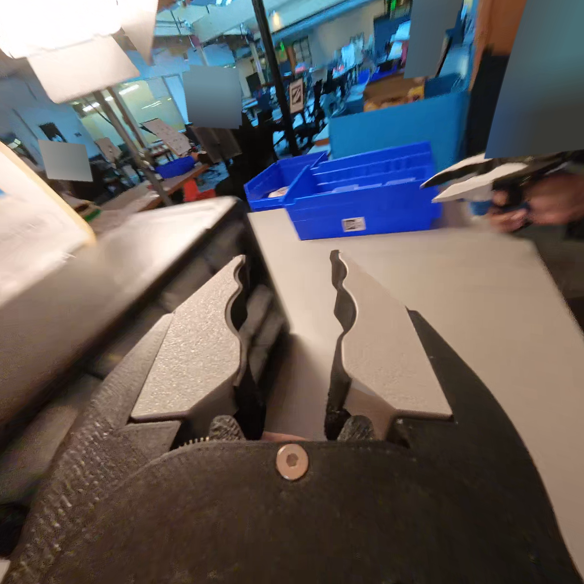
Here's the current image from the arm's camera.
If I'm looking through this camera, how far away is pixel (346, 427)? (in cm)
Estimated at 6.2 centimetres.

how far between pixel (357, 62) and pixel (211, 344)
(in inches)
260.6 inches

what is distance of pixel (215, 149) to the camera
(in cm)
Estimated at 186.3 centimetres.

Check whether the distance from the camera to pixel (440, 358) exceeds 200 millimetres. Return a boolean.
False

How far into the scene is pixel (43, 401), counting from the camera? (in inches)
4.8 inches from the camera.

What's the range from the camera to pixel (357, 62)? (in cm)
I'd estimate 486.4 centimetres.

